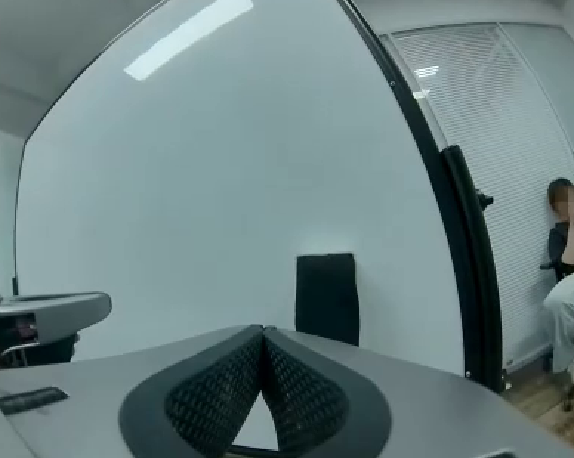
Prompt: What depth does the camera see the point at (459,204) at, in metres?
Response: 0.19

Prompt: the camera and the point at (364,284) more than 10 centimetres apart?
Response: Yes.

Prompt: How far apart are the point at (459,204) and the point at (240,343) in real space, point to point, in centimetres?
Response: 22

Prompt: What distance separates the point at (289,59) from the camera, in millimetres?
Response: 243

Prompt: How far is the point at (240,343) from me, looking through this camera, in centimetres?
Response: 9

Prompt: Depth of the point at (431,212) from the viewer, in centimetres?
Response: 20

